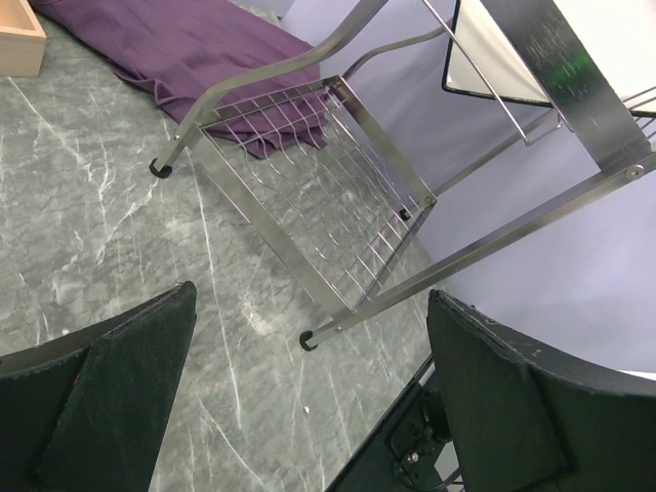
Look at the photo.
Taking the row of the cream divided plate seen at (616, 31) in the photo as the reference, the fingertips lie below it.
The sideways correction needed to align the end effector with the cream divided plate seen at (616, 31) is 9.2 inches right.
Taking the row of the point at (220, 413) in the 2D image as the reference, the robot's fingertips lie above it.
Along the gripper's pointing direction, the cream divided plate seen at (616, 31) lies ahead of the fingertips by 10.1 inches.
